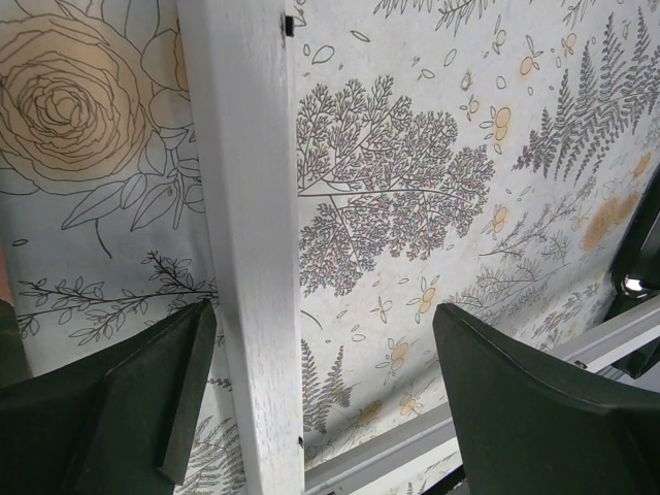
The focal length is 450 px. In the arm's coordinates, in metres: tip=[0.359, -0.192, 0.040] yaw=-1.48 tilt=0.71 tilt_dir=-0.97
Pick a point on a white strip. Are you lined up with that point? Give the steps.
White strip: pixel (232, 30)
Going straight down, the gripper lands at: (280, 271)
Error right in the image ~ -0.018 m
Error up in the image ~ 0.084 m
Image right, in the arm's axes = (cos(yaw), sin(yaw)) = (cos(-1.48), sin(-1.48)) = (0.091, -0.996)
Image up, in the arm's axes = (-sin(yaw), cos(yaw)) = (0.996, 0.091)
Move = error right * image right + error up * image up = -0.018 * (0.091, -0.996) + 0.084 * (0.996, 0.091) = (0.082, 0.026) m
Target = tip + move = (0.359, -0.192) + (0.082, 0.026) = (0.441, -0.166) m
Distance to move = sqrt(0.082**2 + 0.026**2) = 0.086 m
Lined up (within 0.02 m)? 0.086 >= 0.02, so no
